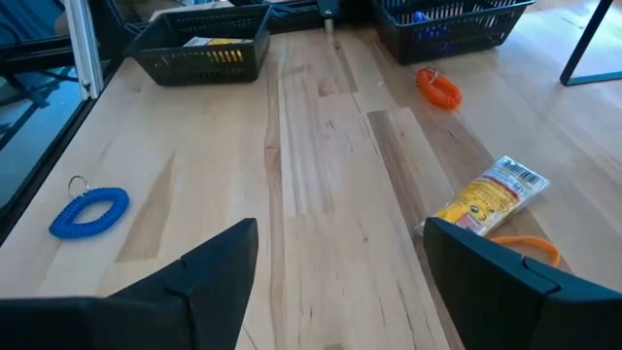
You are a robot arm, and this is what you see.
* **the blue coil near 90,213 sideways correction:** 20 cm to the left
* **the blue coil near 90,213 approach depth from the jaw tips:** 14 cm
* **tool tip to the yellow-and-white packet near 491,195 along axis:** 10 cm
* **lateral move to align with the yellow-and-white packet near 491,195:** 10 cm to the right
